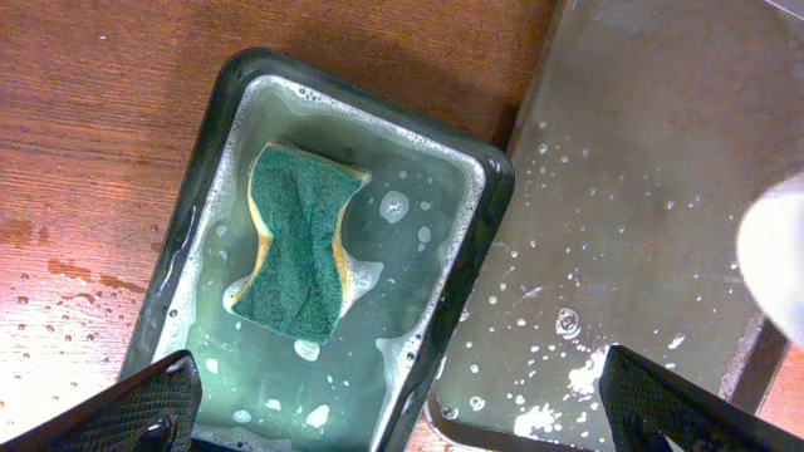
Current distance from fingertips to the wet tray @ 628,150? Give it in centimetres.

29.2 centimetres.

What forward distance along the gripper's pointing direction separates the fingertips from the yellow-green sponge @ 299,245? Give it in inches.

6.0 inches.

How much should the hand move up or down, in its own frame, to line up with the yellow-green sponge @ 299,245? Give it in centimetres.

Down: 4.9 centimetres.

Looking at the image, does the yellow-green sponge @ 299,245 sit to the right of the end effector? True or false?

False.

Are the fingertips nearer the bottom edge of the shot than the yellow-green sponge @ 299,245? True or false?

True.

